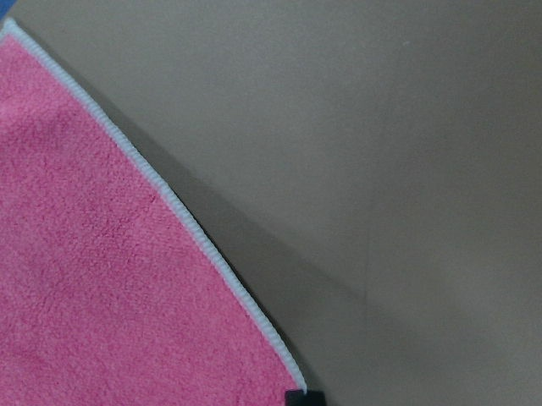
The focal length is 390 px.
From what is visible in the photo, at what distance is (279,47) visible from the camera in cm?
18.4

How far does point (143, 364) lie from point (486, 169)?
7.24 inches

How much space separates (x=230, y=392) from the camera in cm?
18.4

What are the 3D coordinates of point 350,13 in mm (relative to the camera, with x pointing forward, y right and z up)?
(179, 36, 86)

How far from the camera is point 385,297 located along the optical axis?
0.594 ft

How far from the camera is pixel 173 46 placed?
0.631 feet

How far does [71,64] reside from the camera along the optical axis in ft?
0.660

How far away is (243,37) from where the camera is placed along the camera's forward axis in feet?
0.613

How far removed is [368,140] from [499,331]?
10.3cm

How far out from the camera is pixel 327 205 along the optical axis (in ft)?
0.603

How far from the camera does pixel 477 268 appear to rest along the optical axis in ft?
0.572

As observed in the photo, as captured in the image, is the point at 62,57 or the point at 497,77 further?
the point at 62,57

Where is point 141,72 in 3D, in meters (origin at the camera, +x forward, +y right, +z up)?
(0.196, -0.065, 0.065)

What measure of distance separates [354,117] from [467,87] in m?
0.050

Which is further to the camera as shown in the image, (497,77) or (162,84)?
(162,84)

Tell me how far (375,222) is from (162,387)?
0.129 meters

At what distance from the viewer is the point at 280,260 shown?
0.618 ft

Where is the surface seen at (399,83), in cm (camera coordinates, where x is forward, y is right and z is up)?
(17.6, 5.8, 5.3)

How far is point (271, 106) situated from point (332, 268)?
8.2 centimetres
